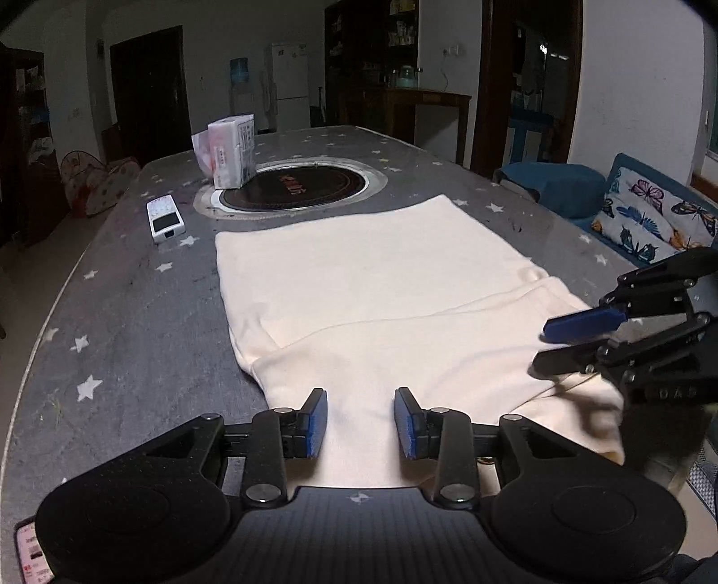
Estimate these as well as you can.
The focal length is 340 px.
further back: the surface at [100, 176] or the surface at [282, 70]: The surface at [282, 70]
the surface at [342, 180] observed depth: 52.4 cm
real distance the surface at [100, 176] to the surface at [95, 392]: 381.7 cm
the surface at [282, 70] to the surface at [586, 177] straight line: 400.4 cm
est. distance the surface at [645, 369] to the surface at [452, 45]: 299.8 cm
